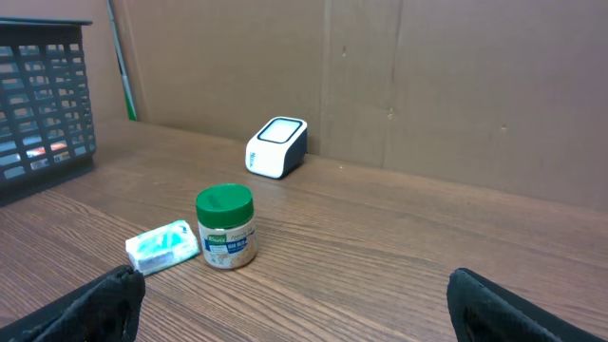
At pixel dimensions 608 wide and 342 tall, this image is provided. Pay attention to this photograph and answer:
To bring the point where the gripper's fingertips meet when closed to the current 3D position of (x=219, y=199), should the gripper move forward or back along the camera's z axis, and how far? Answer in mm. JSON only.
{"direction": "forward", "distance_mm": 264}

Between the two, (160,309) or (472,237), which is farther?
(472,237)

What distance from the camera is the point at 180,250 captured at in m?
0.371

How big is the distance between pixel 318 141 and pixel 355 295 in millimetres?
423

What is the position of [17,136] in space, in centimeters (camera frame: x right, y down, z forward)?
(-45.8, -5.4, 49.3)

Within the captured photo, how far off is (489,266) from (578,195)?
26.9cm

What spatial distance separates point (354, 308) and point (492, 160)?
39.9cm

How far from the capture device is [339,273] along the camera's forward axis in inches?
14.41

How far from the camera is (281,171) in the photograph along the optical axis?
0.584 meters

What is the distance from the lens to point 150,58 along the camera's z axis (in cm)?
91.0

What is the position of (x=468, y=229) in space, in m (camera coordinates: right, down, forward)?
(0.244, 0.087, 0.446)

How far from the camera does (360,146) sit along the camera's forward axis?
0.659m

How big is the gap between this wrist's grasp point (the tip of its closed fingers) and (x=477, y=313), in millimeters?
49

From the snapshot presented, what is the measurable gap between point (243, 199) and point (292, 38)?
17.06 inches

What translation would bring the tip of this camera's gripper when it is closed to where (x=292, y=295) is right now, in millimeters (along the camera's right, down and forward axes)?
(-10, 102, 239)

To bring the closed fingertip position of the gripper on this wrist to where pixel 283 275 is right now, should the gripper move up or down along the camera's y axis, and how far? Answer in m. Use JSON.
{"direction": "down", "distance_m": 0.089}

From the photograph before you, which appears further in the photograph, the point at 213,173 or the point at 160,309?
the point at 213,173

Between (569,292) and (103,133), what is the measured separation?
3.408 feet

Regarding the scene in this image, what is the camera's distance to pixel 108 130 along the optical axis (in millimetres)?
888

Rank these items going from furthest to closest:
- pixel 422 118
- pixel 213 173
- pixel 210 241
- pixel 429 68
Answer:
pixel 213 173 > pixel 422 118 > pixel 429 68 > pixel 210 241

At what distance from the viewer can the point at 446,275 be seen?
36.1 centimetres

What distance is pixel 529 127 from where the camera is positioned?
50.2 cm

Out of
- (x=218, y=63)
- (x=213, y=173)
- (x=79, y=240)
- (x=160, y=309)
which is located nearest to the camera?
(x=160, y=309)

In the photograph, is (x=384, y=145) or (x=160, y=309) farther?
(x=384, y=145)

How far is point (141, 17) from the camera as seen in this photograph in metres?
0.870

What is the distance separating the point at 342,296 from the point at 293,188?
0.857 ft

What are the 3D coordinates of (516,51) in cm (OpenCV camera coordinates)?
(33.6, -18.5, 47.7)
